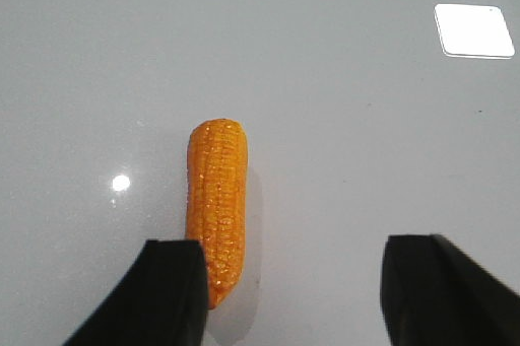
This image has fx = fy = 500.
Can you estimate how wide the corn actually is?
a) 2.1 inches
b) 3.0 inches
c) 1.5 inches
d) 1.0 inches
c
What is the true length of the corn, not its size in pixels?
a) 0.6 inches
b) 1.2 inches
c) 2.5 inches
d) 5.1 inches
d
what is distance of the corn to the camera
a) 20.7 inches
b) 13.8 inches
b
